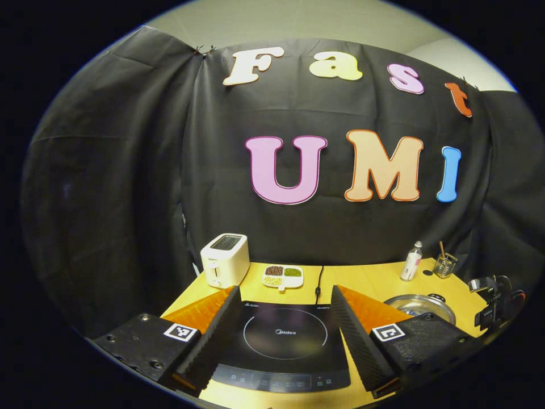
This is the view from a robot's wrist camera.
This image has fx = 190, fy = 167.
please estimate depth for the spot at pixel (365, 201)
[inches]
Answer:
Approximately 23.6in
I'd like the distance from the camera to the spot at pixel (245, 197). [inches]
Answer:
Approximately 27.8in
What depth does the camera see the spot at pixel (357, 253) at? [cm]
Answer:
Approximately 65.5cm
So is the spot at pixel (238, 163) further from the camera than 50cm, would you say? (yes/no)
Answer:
Yes
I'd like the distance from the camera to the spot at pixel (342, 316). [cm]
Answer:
Approximately 9.9cm
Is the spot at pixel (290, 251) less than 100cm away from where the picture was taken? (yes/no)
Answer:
Yes
